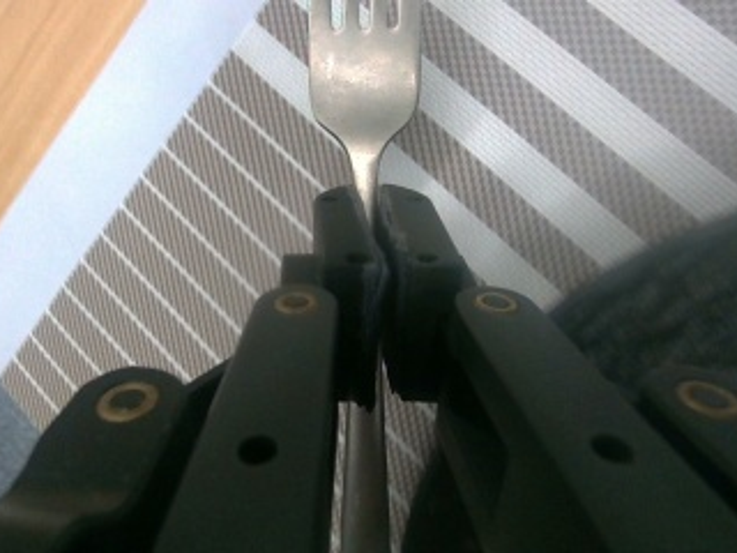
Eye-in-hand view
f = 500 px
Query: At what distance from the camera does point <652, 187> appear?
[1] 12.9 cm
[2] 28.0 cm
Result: [1] 12.9 cm
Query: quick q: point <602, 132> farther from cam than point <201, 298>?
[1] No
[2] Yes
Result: [1] No
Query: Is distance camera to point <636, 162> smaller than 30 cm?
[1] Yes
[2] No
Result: [1] Yes
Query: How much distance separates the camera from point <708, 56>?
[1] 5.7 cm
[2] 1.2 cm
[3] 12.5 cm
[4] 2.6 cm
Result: [3] 12.5 cm
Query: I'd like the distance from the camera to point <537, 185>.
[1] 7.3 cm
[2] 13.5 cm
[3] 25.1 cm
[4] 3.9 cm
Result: [2] 13.5 cm
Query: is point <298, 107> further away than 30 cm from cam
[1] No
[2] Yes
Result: [1] No
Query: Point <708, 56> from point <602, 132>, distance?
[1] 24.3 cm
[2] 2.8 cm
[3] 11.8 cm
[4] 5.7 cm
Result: [2] 2.8 cm
